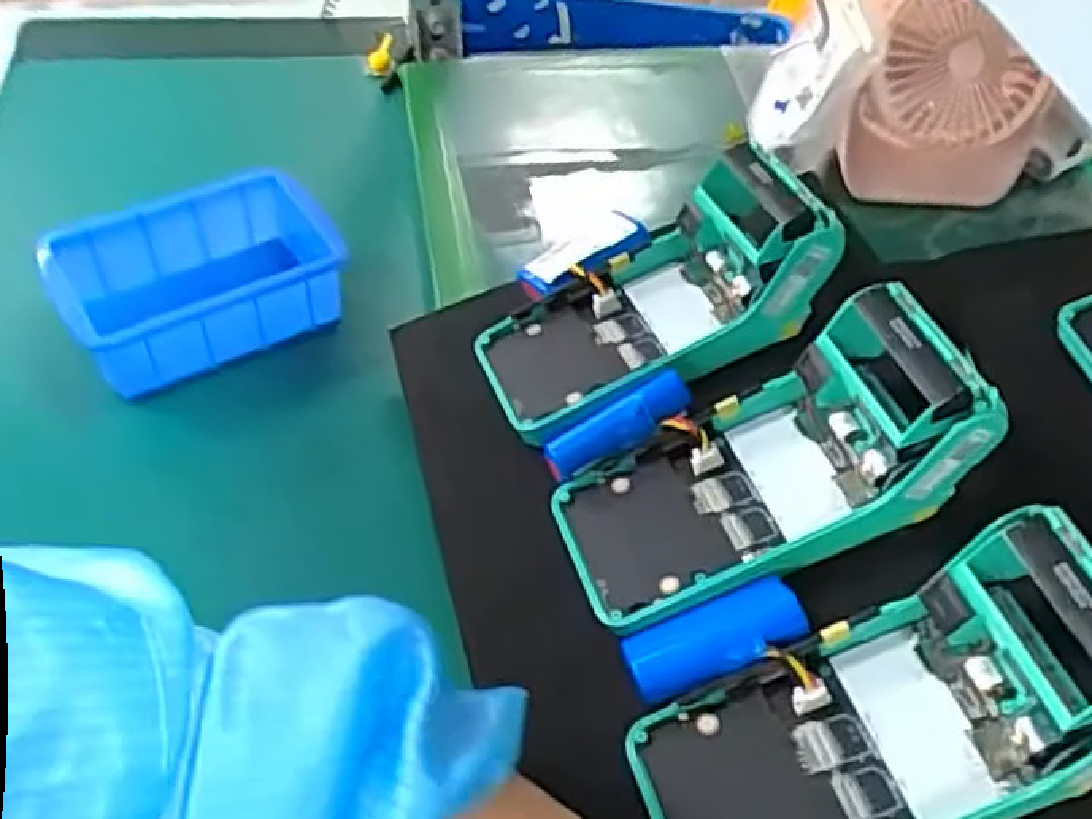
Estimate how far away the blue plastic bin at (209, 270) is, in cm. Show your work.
Endpoints: (66, 327), (332, 223)
Physical size ≈ 16.0 cm
Size in pixels = √((332 − 66)² + (327 − 223)²) = 286 px
Focal length ≈ 990 px
Distance from the camera = focal length × physical size / size in pixels = 990 × 16.0 / 286 = 55.4 cm
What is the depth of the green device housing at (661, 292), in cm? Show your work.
Endpoints: (512, 427), (820, 199)
Physical size ≈ 17.9 cm
Size in pixels = √((820 − 512)² + (427 − 199)²) = 383 px
Distance from the camera = focal length × physical size / size in pixels = 990 × 17.9 / 383 = 46.3 cm
